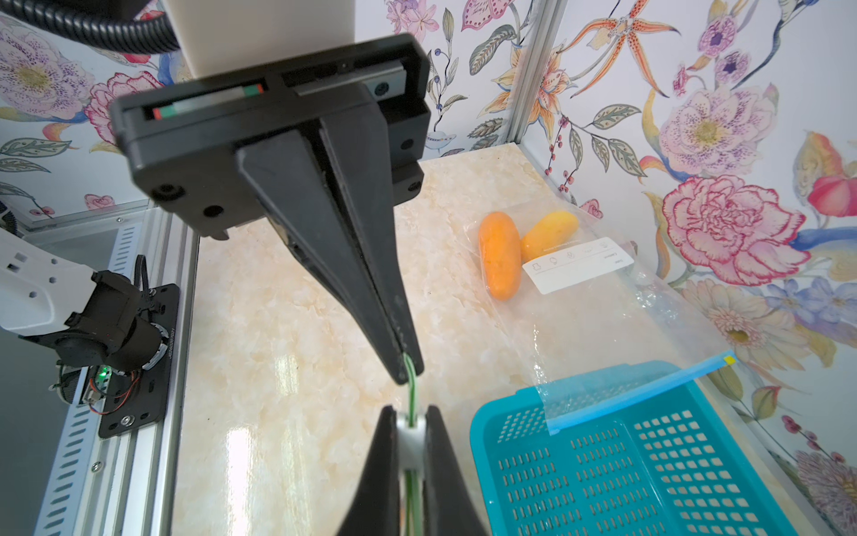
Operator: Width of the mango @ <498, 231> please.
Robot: 2.4 inches
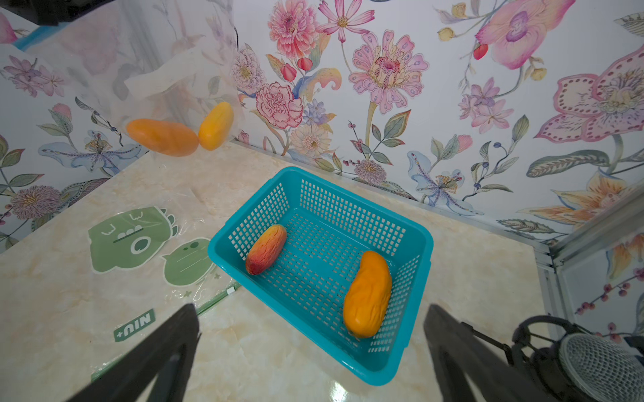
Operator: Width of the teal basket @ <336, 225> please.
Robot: 14.2 inches
